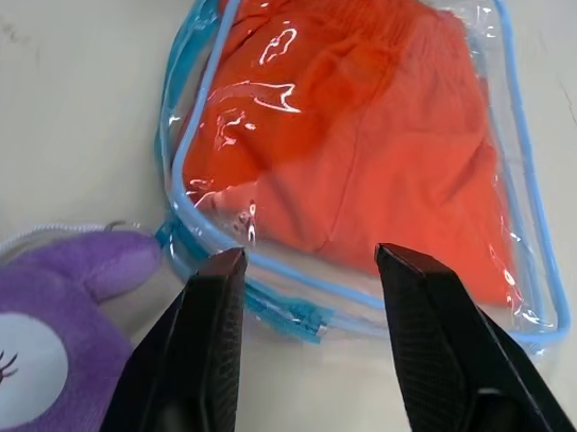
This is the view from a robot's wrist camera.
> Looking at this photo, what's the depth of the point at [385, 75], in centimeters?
22.1 centimeters
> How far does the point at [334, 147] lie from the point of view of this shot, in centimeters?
19.2 centimeters
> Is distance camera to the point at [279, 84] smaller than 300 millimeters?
yes
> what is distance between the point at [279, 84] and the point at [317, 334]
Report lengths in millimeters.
115 millimeters
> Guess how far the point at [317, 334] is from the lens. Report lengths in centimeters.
16.3 centimeters
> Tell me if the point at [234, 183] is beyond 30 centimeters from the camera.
no
